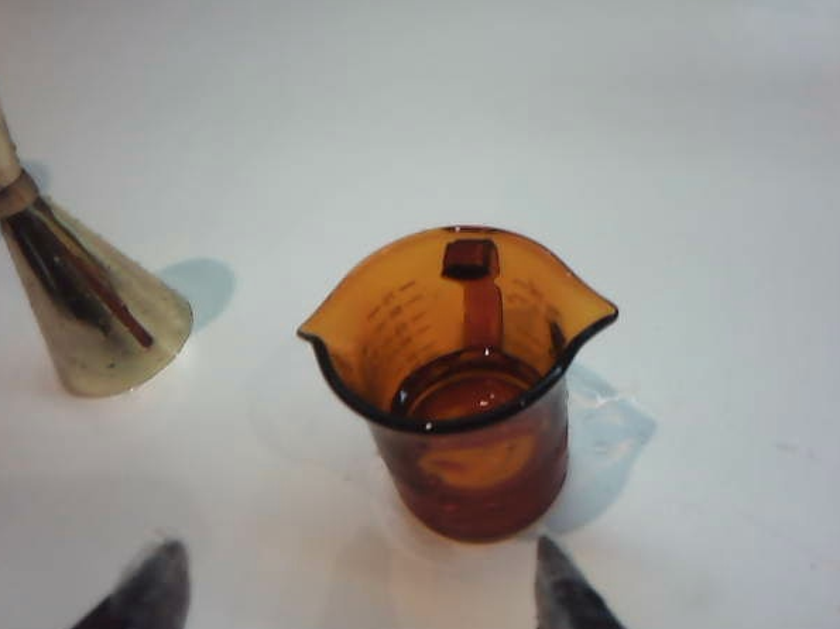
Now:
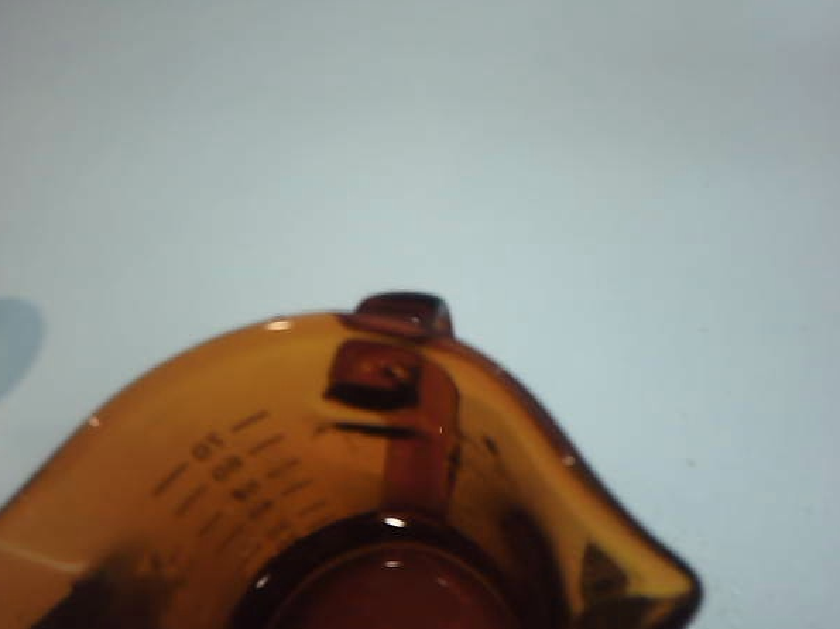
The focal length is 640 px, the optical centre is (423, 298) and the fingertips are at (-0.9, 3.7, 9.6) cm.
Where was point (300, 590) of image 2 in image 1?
[420, 399]
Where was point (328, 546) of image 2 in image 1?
[434, 374]
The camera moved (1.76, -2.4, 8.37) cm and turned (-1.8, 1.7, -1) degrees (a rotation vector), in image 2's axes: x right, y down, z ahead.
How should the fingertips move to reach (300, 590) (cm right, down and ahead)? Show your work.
Same point in image 1: (420, 399)
Lens distortion: small
Without the rotation = (420, 399) rotated by (1.8, -1.7, 1) degrees = (399, 378)
Disparity in y = 378 - 590 = -212 px
Pixels from centre = 378 - 298 = 80 px
Depth = (focal length * move down - pixels from centre * move ahead) / disparity = (640 * (-2.4) - 80 * 8.37) / (-212) = (-1536 - 669.6) / (-212) = -2205.6 / (-212) = 10.4 cm
Right of the camera = (x - centre x) * depth / focal length = (300 - 423) * 10.4 / 640 = -2.0 cm
Down from the camera = (y - centre y) * depth / focal length = (590 - 298) * 10.4 / 640 = 4.7 cm
From the fingertips = (right, down, depth) - fingertips = (-2.0, 4.7, 10.4) - (-0.9, 3.7, 9.6) = (-1.1, 1.0, 0.8) cm
If I closed now, would that point be between the fingertips? maybe
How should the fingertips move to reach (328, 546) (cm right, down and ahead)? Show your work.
Same point in image 1: (434, 374)
Lens distortion: small
Without the rotation = (434, 374) rotated by (1.8, -1.7, 1) degrees = (414, 354)
Disparity in y = 354 - 546 = -192 px
Pixels from centre = 354 - 298 = 56 px
Depth = (focal length * move down - pixels from centre * move ahead) / disparity = (640 * (-2.4) - 56 * 8.37) / (-192) = (-1536 - 468.72) / (-192) = -2004.72 / (-192) = 10.4 cm
Right of the camera = (x - centre x) * depth / focal length = (328 - 423) * 10.4 / 640 = -1.5 cm
Down from the camera = (y - centre y) * depth / focal length = (546 - 298) * 10.4 / 640 = 4.0 cm
From the fingertips = (right, down, depth) - fingertips = (-1.5, 4.0, 10.4) - (-0.9, 3.7, 9.6) = (-0.6, 0.3, 0.8) cm
If I closed now, would that point be between the fingertips? maybe
